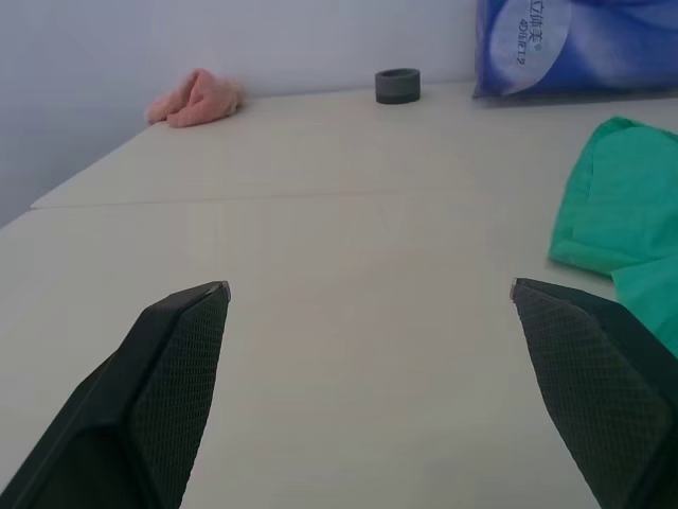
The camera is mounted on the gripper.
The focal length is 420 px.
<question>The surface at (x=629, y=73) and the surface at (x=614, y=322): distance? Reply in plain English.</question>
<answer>Roughly 52.7 cm.</answer>
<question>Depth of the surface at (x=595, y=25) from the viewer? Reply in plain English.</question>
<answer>Estimated at 45.6 cm.</answer>
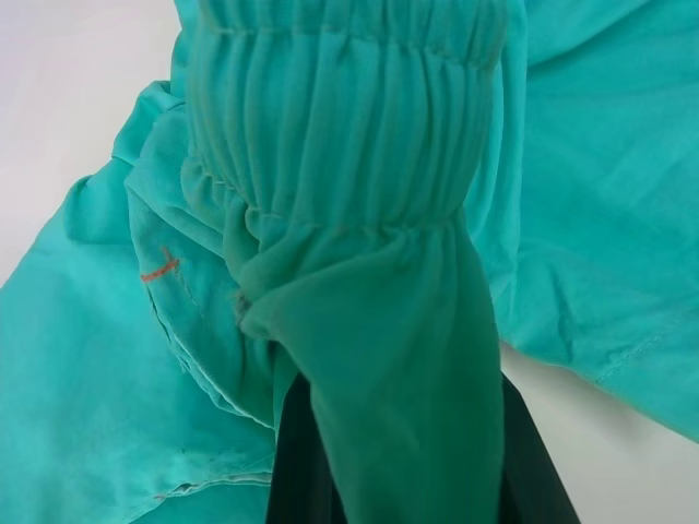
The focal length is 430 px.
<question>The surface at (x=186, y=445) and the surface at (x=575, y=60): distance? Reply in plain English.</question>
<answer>Roughly 16.6 cm.</answer>
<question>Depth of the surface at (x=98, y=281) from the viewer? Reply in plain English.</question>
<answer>Estimated at 13.8 cm.</answer>
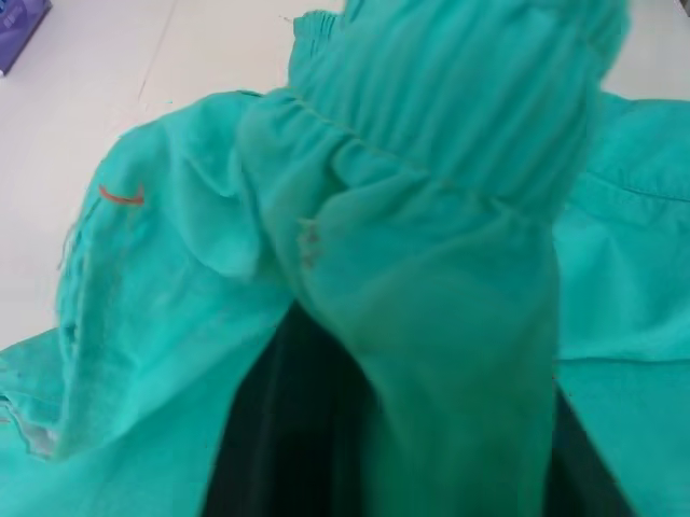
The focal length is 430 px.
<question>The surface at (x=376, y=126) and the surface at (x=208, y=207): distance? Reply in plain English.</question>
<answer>Roughly 3.7 cm.</answer>
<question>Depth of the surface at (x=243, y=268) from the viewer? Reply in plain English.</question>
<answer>Estimated at 8.3 cm.</answer>
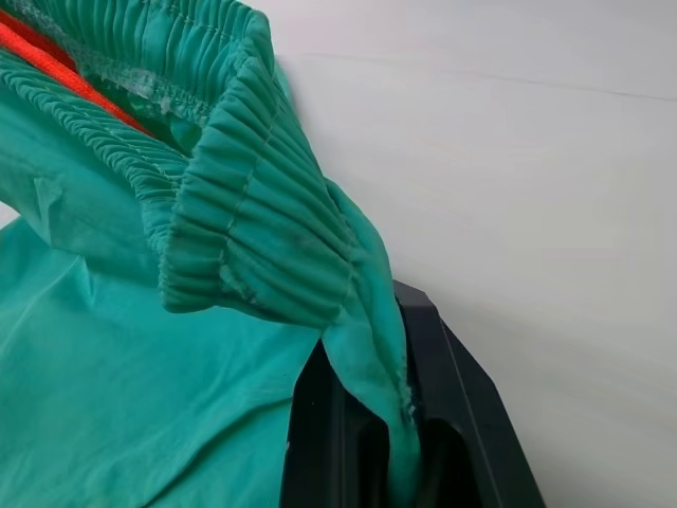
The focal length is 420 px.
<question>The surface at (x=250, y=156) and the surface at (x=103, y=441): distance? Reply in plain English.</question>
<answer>Roughly 12.1 cm.</answer>
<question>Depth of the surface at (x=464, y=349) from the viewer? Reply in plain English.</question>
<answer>Estimated at 6.5 cm.</answer>
